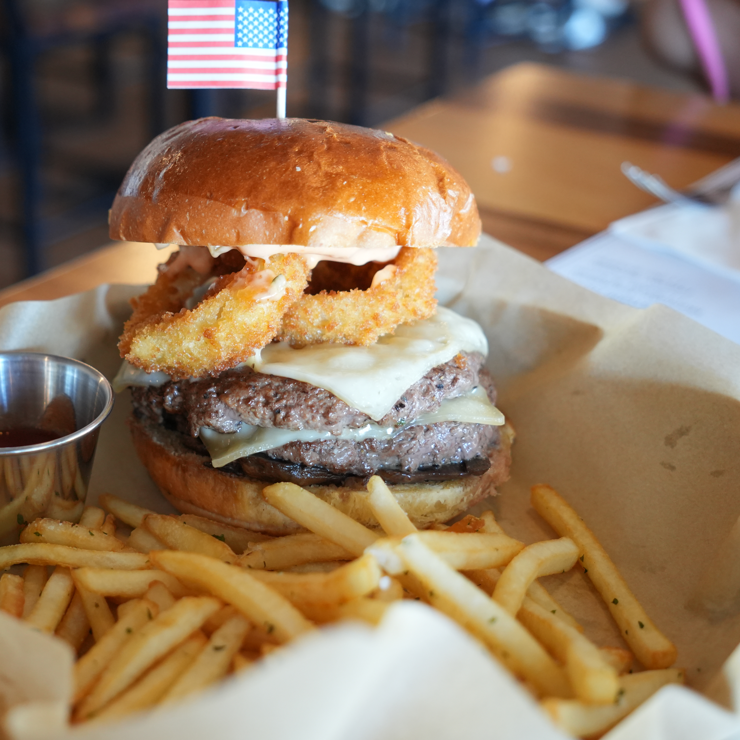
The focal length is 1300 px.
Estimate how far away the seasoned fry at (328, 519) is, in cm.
36.3
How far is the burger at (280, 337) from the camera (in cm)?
41.4
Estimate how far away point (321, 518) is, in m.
0.359
